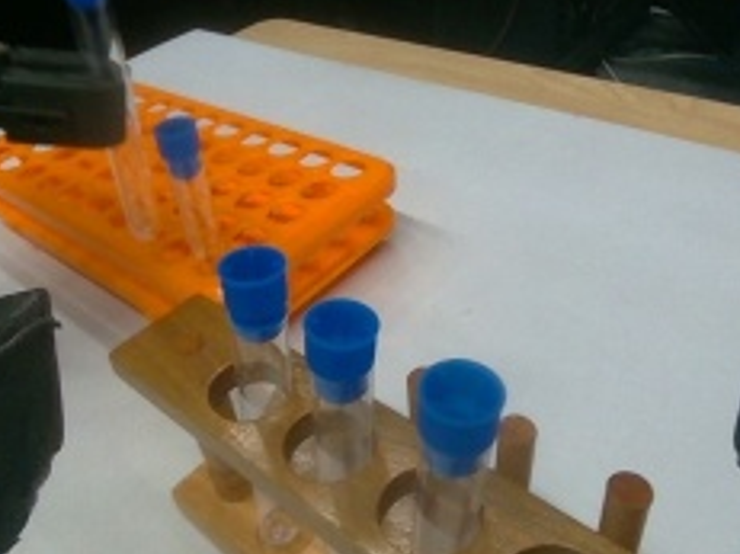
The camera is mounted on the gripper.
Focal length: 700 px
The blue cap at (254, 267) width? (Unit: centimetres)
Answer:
1.4 cm
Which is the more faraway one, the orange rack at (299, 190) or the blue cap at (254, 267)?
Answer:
The orange rack
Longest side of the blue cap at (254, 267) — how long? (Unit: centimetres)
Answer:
2.2 cm
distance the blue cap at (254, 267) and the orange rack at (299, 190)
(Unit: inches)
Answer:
6.8 in
